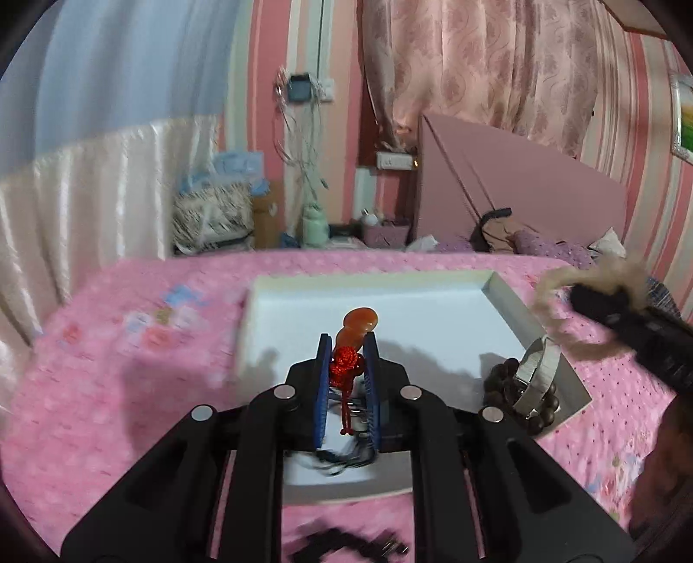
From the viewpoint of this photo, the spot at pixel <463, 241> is 106 cm away.
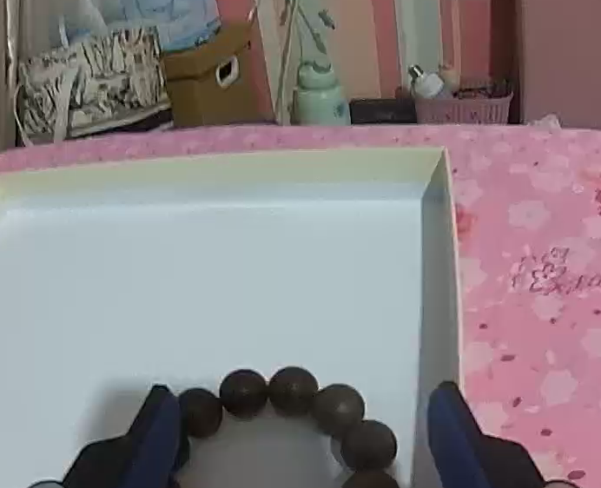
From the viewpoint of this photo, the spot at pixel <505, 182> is 29 cm away.
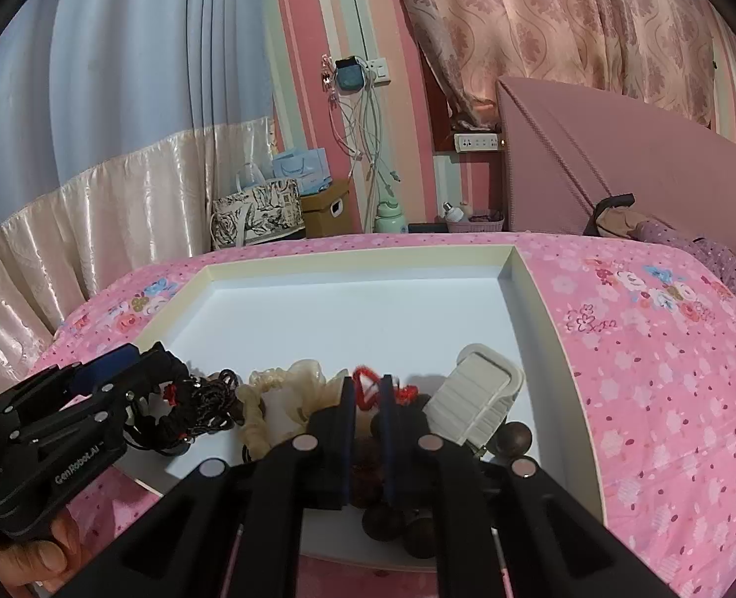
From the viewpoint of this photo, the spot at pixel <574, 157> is 69 cm away.
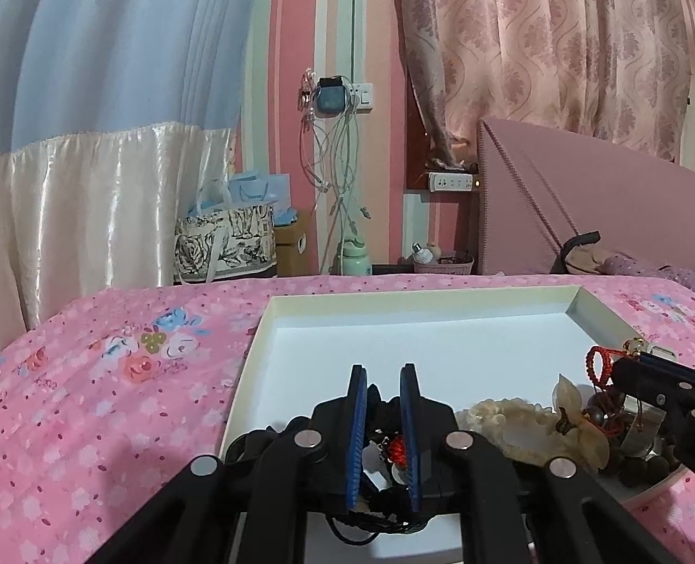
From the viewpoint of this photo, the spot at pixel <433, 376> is 24 cm away.
